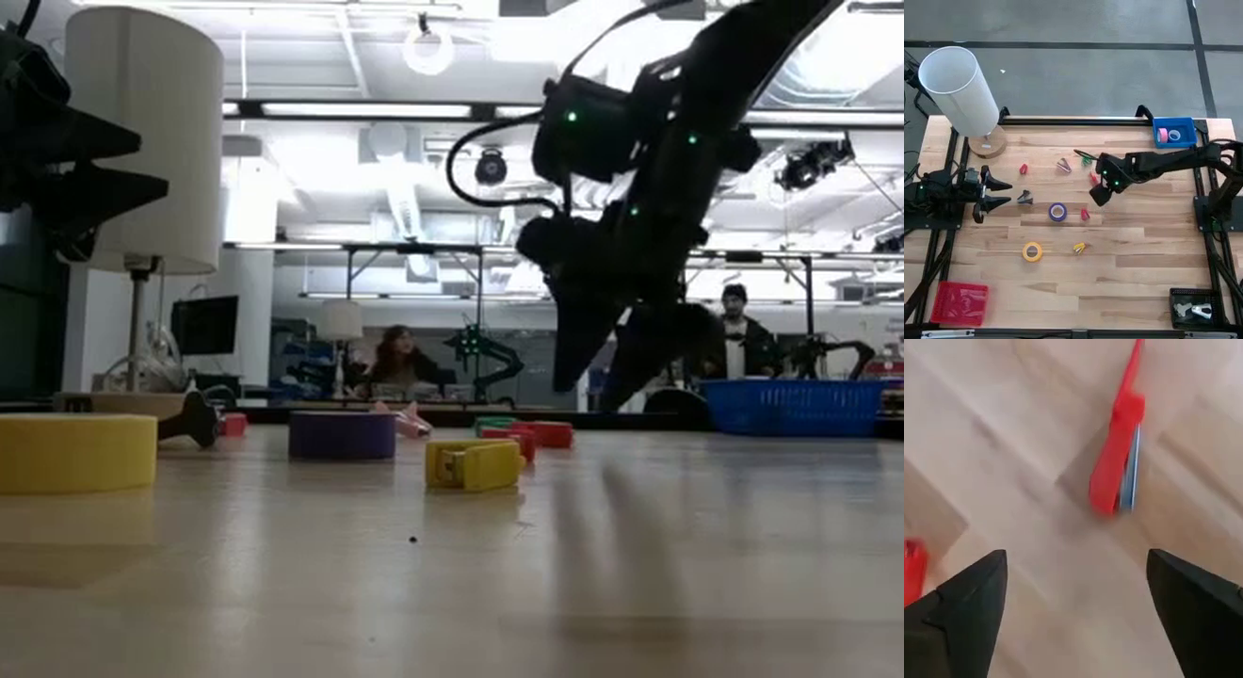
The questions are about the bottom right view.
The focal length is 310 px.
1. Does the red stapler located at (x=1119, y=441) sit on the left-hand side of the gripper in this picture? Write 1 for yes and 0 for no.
0
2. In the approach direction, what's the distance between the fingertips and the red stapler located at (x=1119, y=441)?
34 millimetres.
